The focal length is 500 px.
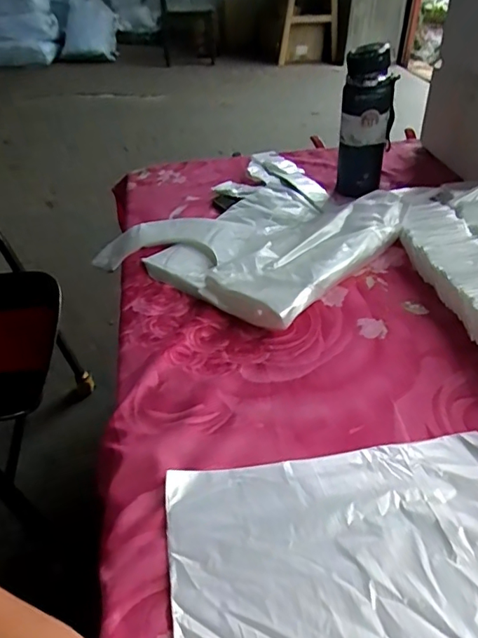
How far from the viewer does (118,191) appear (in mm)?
1049

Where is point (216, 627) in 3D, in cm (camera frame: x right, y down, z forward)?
(-1.7, 22.8, 36.9)

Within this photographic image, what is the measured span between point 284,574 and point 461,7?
0.907 metres

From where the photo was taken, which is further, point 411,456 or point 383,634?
point 411,456

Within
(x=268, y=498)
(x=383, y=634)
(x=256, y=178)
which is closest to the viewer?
(x=383, y=634)

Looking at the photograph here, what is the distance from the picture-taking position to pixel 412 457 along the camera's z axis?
0.473 m

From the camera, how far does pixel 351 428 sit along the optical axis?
1.673 feet

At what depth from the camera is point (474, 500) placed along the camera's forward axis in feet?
1.429

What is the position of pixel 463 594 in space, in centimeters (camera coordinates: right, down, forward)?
(17.1, 21.0, 38.0)

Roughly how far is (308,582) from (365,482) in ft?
0.346

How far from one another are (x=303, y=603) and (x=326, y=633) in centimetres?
2.5

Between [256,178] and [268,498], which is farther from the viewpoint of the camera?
[256,178]

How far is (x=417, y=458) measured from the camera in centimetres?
47.2

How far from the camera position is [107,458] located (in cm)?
50.2

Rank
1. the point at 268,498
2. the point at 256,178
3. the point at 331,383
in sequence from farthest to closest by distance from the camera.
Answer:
the point at 256,178, the point at 331,383, the point at 268,498

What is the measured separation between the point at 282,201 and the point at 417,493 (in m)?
0.541

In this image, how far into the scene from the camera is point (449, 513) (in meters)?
0.428

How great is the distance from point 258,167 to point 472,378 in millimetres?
572

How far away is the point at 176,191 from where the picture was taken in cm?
94.0

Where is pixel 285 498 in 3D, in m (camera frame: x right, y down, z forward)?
(0.042, 0.160, 0.445)

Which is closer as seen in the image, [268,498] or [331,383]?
[268,498]

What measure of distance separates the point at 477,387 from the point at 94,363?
145.7 centimetres

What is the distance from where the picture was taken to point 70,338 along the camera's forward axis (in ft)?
5.697
